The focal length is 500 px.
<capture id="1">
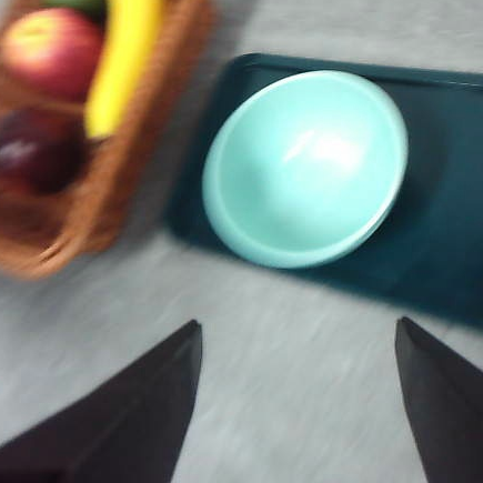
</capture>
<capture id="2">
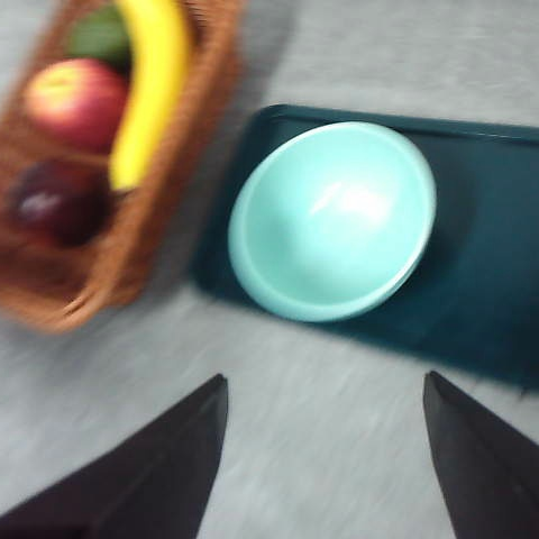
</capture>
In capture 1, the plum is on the left.
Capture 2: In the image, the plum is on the left.
